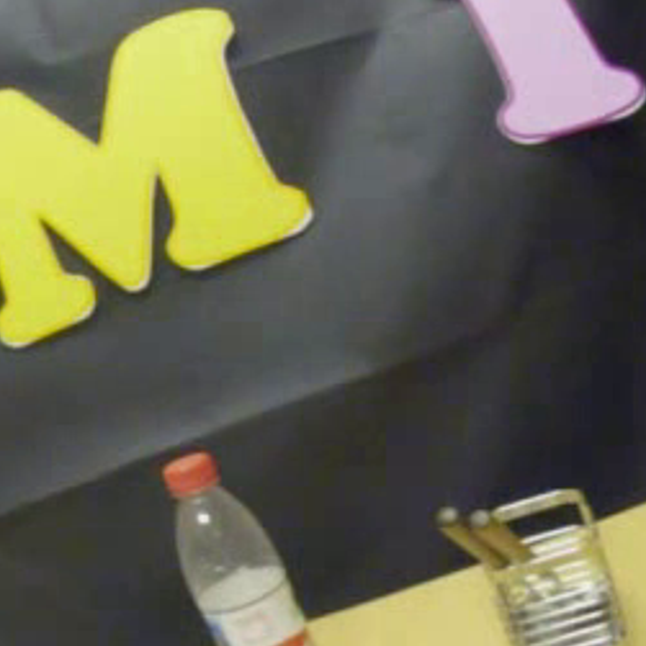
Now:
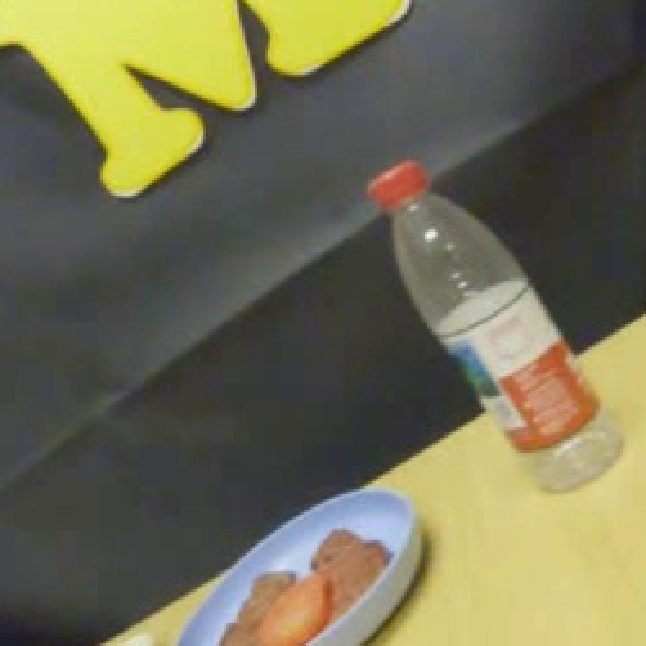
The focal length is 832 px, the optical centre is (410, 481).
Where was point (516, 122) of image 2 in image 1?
[371, 365]
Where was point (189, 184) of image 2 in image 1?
[69, 349]
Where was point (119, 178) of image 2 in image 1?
[10, 328]
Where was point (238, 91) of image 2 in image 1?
[133, 271]
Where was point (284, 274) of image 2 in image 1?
[129, 453]
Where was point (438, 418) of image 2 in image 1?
hidden
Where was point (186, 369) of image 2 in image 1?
[26, 516]
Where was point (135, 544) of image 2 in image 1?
out of view
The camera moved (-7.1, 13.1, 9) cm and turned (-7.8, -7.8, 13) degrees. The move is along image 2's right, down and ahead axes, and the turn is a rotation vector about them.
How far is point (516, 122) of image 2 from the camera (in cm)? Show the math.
In image 1: (371, 365)
Lens distortion: too large to triangulate
Depth by eye: about 71.6 cm
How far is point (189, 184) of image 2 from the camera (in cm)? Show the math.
In image 1: (69, 349)
Lens distortion: too large to triangulate
Depth by eye: about 72.8 cm
